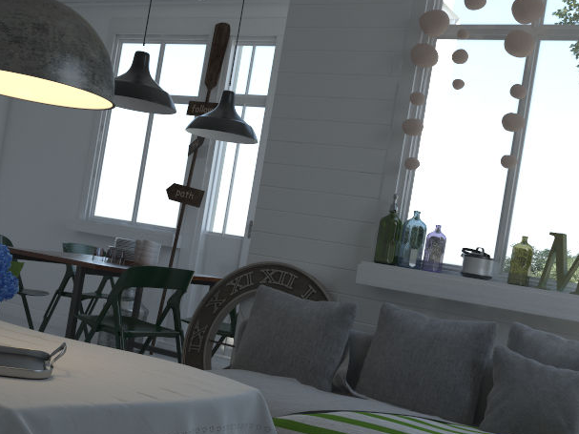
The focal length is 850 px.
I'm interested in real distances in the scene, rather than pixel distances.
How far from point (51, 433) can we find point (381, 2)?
379 centimetres

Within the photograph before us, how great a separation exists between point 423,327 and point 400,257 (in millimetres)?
5876

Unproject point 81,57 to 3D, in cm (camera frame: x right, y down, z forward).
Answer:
(-65, -50, 267)

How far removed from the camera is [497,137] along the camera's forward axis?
4.79m

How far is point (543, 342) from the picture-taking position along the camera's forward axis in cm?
400

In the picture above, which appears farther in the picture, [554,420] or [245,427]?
[554,420]

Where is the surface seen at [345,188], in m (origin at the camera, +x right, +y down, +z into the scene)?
(0.34, -0.17, 5.15)

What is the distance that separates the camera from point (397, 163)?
4993 mm

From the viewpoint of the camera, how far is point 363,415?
3689mm

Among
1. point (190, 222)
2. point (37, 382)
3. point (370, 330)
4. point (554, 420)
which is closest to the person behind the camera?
point (37, 382)

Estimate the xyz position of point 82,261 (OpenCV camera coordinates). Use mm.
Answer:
(-1369, 297, 5585)

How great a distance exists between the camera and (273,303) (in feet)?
15.2

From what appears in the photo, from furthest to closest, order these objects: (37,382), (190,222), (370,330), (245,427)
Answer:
(190,222) > (370,330) > (245,427) > (37,382)

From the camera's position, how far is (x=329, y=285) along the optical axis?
513 cm

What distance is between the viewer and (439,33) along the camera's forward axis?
4.91 meters

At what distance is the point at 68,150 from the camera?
379 inches

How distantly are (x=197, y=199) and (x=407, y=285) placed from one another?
13.3 ft

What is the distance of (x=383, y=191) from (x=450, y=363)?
4.17 feet

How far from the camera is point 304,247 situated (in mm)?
5246

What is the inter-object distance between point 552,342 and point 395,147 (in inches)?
61.4

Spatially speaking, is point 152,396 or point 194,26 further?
point 194,26

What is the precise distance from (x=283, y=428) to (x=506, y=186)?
1995 millimetres
